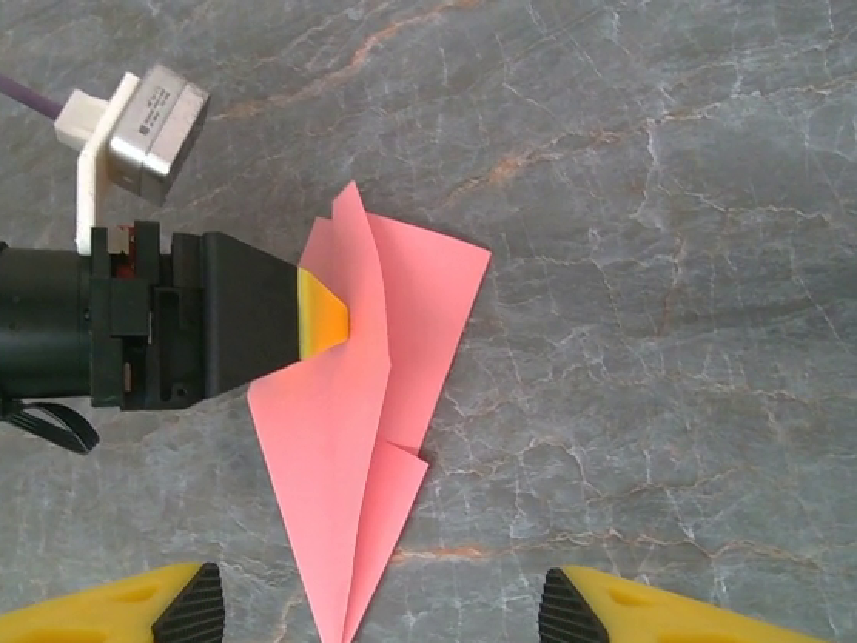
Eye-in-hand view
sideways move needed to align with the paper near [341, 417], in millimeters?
18 mm to the left
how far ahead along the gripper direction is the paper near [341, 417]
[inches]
7 in
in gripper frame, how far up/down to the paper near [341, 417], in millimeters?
70 mm down
